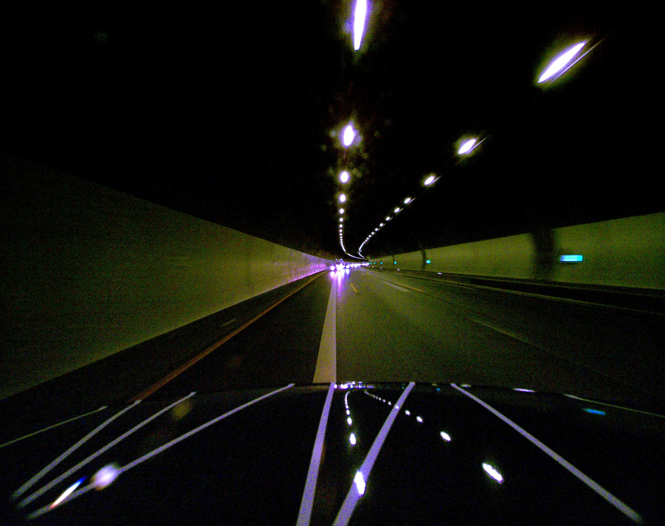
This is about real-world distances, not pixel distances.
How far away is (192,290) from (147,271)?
1.71 metres

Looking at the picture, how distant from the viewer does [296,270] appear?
24303mm

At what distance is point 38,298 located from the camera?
11.0ft

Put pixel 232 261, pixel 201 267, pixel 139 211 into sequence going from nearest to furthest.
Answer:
pixel 139 211, pixel 201 267, pixel 232 261

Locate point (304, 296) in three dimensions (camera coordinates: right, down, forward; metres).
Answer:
(-1.51, 1.60, 12.03)

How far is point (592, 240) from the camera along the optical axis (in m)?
11.4

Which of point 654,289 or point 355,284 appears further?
point 355,284

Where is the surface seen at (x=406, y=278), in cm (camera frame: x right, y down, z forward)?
(746, 134, 2413)

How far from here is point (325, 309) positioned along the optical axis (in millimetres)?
8427

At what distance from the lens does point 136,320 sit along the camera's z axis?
4828 mm

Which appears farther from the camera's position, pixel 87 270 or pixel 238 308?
pixel 238 308

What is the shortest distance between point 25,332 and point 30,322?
0.14 metres

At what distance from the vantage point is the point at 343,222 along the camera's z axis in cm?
3270

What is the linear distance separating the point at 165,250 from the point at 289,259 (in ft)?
48.8

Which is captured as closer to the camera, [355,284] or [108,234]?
[108,234]

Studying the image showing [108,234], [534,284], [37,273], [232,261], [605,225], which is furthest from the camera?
[534,284]

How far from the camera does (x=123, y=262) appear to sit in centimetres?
468

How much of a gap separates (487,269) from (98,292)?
22.8 m

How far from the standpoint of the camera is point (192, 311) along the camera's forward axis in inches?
262

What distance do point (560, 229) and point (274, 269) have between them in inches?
664

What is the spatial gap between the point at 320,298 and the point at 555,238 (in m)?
13.7

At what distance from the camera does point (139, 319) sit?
4933mm

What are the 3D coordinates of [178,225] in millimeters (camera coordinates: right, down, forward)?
(-4057, -1051, 6105)
